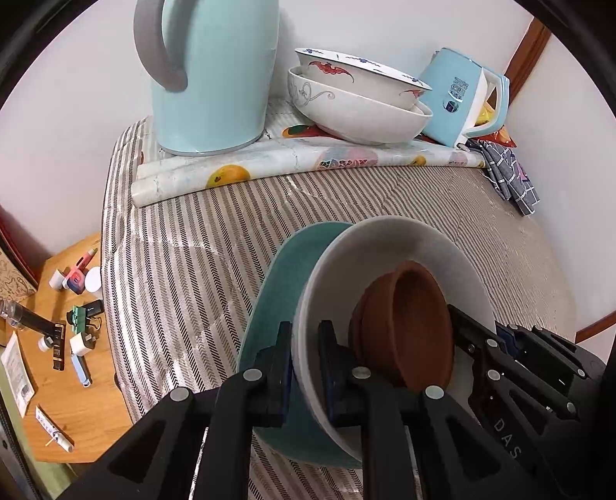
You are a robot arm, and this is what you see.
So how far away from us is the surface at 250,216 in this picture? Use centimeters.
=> Around 18.8 centimeters
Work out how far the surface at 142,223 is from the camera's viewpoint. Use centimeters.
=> Around 15.9 centimeters
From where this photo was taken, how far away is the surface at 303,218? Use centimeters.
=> Around 19.9 centimeters
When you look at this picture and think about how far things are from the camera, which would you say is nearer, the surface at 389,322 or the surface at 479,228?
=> The surface at 389,322
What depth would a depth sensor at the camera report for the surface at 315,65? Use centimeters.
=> Around 20.1 centimeters
